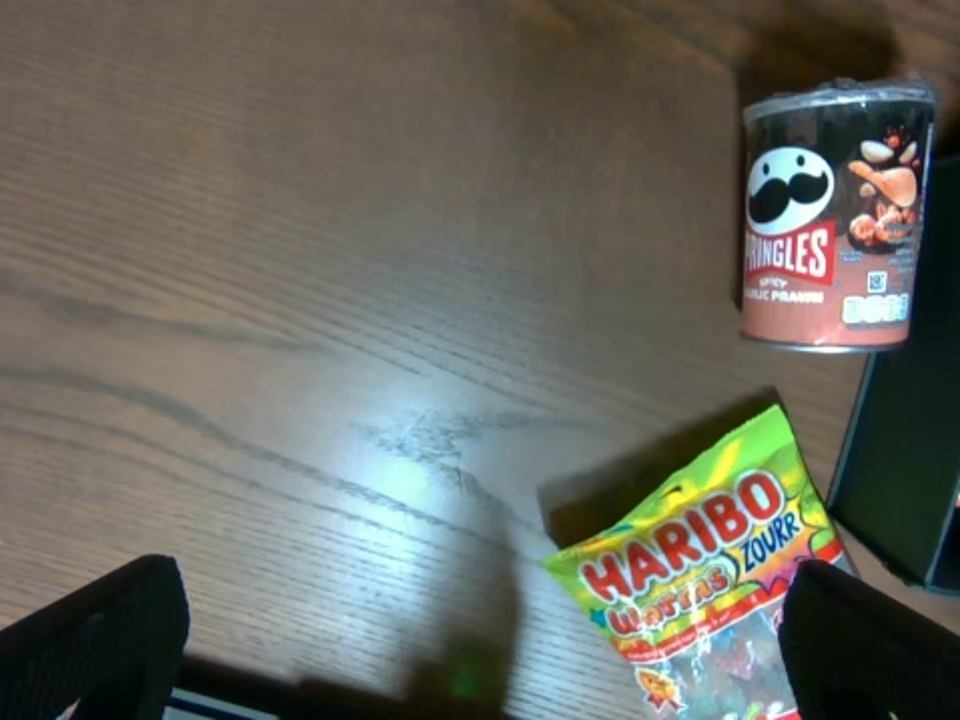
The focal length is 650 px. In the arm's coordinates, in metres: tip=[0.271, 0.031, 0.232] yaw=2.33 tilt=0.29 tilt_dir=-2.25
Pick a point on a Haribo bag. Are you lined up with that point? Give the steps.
Haribo bag: pixel (680, 578)
Going straight down, the gripper lands at: (493, 349)
Error right in the picture ≈ 0.096 m
Error up in the picture ≈ -0.110 m
Picture right, in the arm's axes = (cos(yaw), sin(yaw)) = (cos(2.33), sin(2.33)) = (-0.688, 0.725)
Picture up, in the arm's axes = (-sin(yaw), cos(yaw)) = (-0.725, -0.688)
Move = error right × picture right + error up × picture up = 0.096 × (-0.688, 0.725) + (-0.110) × (-0.725, -0.688) = (0.014, 0.145) m
Target = tip + move = (0.271, 0.031) + (0.014, 0.145) = (0.285, 0.176) m
Length of the move = √(0.014² + 0.145²) = 0.146 m
Lined up (within 0.02 m)? 0.146 ≥ 0.02, so no
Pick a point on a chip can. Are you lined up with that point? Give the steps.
Chip can: pixel (836, 139)
Going straight down, the gripper lands at: (493, 349)
Error right in the picture ≈ 0.131 m
Error up in the picture ≈ 0.094 m
Picture right, in the arm's axes = (cos(yaw), sin(yaw)) = (cos(2.33), sin(2.33)) = (-0.688, 0.725)
Picture up, in the arm's axes = (-sin(yaw), cos(yaw)) = (-0.725, -0.688)
Move = error right × picture right + error up × picture up = 0.131 × (-0.688, 0.725) + 0.094 × (-0.725, -0.688) = (-0.158, 0.030) m
Target = tip + move = (0.271, 0.031) + (-0.158, 0.030) = (0.113, 0.061) m
Length of the move = √((-0.158)² + 0.030²) = 0.161 m
Lined up (within 0.02 m)? 0.161 ≥ 0.02, so no
